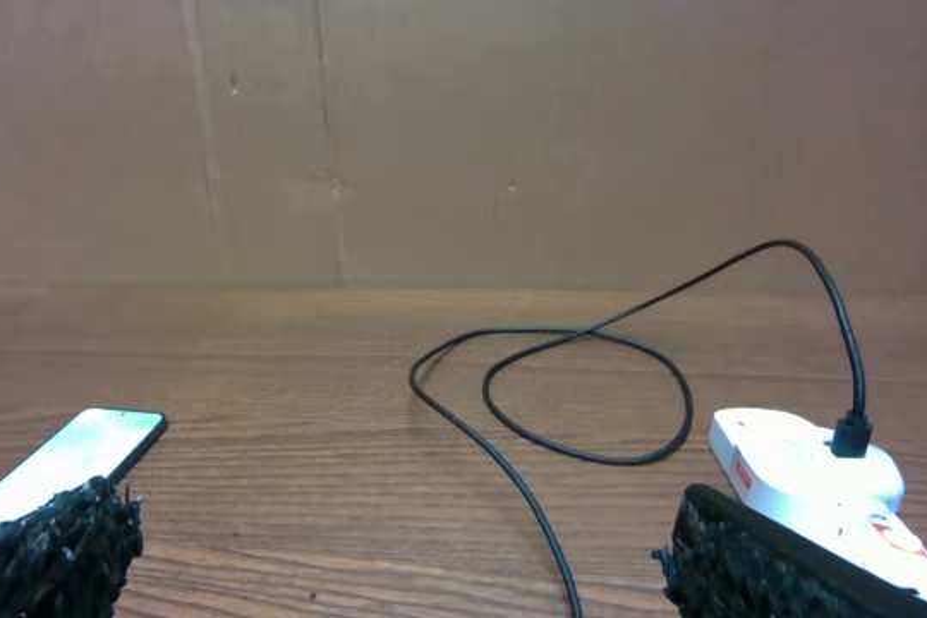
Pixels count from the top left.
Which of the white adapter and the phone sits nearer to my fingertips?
the white adapter
